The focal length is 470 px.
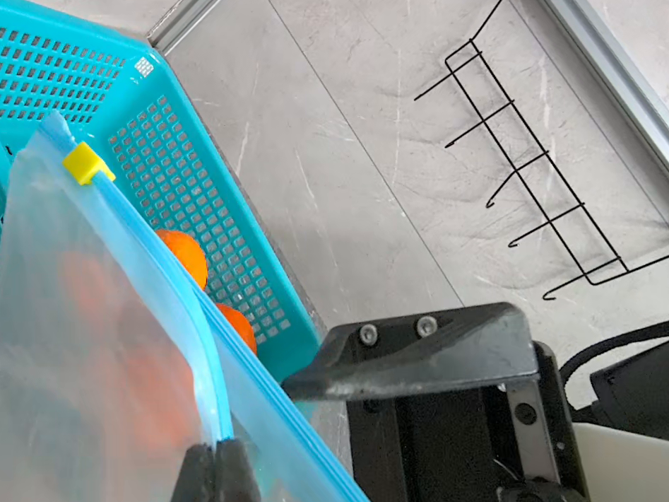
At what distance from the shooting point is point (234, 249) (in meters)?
0.456

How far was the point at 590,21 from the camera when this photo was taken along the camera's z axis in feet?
2.110

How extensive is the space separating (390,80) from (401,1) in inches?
4.02

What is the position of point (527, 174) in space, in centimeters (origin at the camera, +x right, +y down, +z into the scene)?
(24.6, -10.0, 71.5)

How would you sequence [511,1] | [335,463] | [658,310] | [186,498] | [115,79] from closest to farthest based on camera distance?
[186,498]
[335,463]
[115,79]
[511,1]
[658,310]

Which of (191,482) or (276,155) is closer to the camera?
(191,482)

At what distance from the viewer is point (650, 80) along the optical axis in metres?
0.669

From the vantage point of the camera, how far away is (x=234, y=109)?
2.546 feet

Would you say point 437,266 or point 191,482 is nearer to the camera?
point 191,482

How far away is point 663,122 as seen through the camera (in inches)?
25.79

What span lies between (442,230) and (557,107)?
0.205 m

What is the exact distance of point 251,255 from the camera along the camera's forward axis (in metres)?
0.454

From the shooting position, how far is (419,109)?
2.366 feet

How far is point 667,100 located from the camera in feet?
2.200

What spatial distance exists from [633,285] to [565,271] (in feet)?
0.236

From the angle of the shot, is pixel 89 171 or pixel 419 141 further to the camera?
pixel 419 141

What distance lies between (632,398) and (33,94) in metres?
0.423

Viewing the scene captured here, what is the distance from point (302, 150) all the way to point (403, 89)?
0.171 metres

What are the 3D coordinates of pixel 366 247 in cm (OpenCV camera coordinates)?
(4.3, -0.7, 78.4)

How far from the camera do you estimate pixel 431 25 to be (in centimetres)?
69.3

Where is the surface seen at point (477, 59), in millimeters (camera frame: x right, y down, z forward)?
(185, -244, 691)

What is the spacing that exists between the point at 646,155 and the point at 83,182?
725 mm

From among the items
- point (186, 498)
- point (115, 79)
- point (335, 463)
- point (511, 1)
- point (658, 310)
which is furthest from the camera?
point (658, 310)
